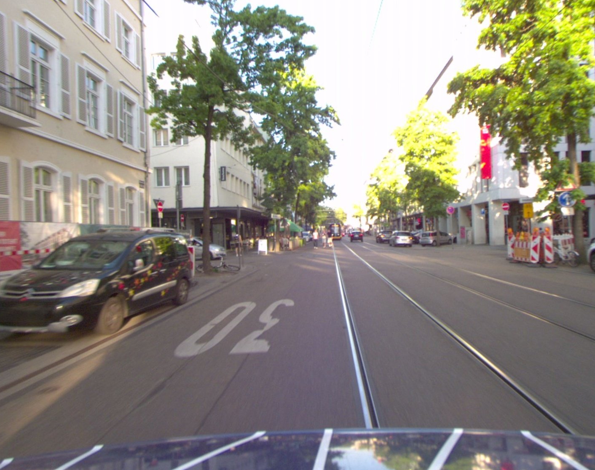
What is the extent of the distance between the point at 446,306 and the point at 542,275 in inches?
279

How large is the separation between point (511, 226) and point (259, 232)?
29.2 meters

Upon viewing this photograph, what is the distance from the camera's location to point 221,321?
7.85m

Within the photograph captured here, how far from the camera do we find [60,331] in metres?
6.00

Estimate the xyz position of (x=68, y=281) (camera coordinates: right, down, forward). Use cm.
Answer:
(-376, 78, 672)

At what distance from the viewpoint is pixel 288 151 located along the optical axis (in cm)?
3407

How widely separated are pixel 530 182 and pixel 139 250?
1209 inches

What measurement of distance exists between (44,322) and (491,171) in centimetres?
3196

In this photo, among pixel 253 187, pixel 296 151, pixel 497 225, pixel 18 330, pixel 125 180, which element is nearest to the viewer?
pixel 18 330

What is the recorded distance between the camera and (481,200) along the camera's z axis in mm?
33119

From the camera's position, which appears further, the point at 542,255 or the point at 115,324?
the point at 542,255

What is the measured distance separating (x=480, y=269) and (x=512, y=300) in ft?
23.3

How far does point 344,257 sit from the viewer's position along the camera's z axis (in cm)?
2507

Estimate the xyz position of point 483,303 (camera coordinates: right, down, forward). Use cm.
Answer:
(410, 151, 806)

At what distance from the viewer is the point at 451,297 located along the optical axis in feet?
29.4

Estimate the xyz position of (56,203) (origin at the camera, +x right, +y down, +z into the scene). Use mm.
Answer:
(-8044, -1059, 13706)

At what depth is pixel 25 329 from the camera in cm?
591

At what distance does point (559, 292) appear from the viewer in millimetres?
9235

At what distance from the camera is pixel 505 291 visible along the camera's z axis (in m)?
9.57

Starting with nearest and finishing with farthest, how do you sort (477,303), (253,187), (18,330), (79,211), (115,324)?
(18,330) → (115,324) → (477,303) → (79,211) → (253,187)

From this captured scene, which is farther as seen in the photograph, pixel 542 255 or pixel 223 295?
pixel 542 255

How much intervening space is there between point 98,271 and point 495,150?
30479mm

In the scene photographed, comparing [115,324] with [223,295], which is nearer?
[115,324]
